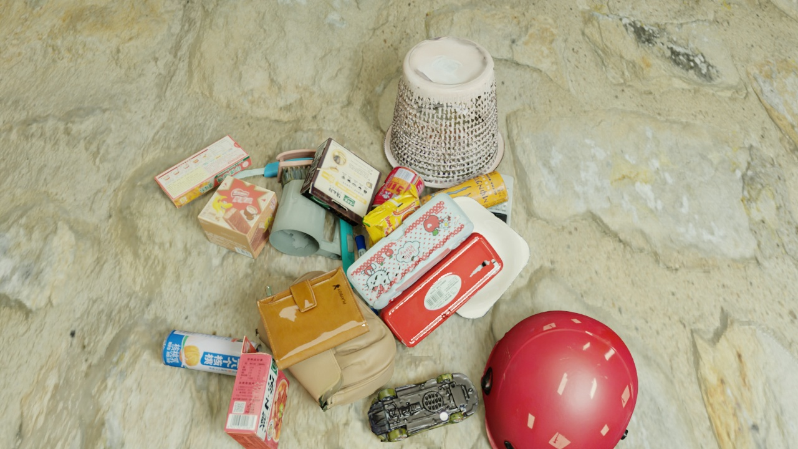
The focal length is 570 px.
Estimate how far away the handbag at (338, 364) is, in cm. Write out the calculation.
Edge pixels: (385, 323), (312, 397)
Actual size ≈ 15.0 cm
Apparent size = √((385 - 312)² + (397 - 323)²) = 104 px
Depth = focal length · actual size / apparent size = 570 · 15.0 / 104 = 82.2 cm
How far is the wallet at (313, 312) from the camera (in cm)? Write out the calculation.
Edge pixels: (266, 341), (357, 301)
Actual size ≈ 13.6 cm
Apparent size = √((357 - 266)² + (341 - 301)²) = 99 px
Depth = focal length · actual size / apparent size = 570 · 13.6 / 99 = 78.3 cm
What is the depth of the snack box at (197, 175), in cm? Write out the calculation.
Edge pixels: (164, 193), (242, 148)
Actual size ≈ 16.2 cm
Apparent size = √((242 - 164)² + (193 - 148)²) = 90 px
Depth = focal length · actual size / apparent size = 570 · 16.2 / 90 = 102.6 cm
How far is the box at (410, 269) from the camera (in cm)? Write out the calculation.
Edge pixels: (372, 307), (472, 224)
Actual size ≈ 19.7 cm
Apparent size = √((472 - 372)² + (307 - 224)²) = 130 px
Depth = focal length · actual size / apparent size = 570 · 19.7 / 130 = 86.4 cm
